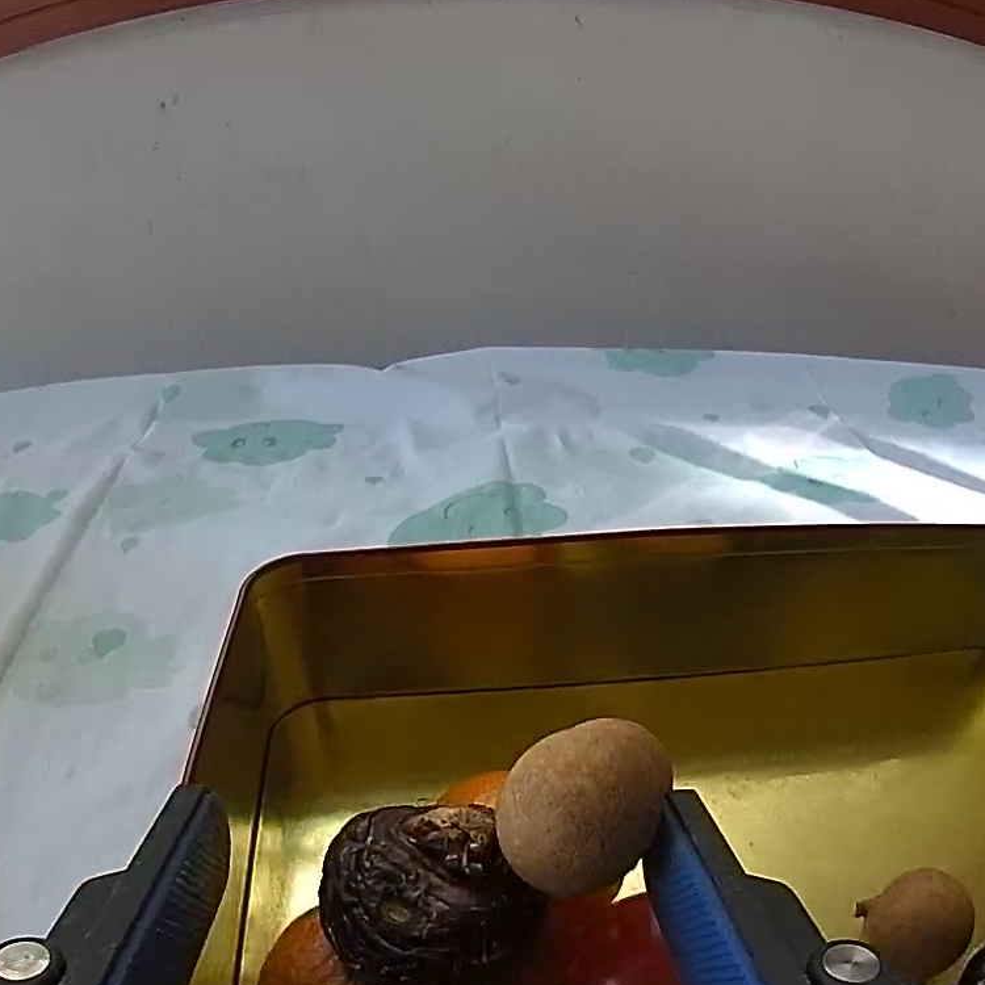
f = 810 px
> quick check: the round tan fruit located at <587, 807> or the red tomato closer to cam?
round tan fruit
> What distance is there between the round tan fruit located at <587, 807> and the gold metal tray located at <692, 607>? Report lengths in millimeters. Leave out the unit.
114
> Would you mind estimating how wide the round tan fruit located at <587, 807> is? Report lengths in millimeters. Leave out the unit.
22
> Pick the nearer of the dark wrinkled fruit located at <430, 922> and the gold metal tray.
dark wrinkled fruit
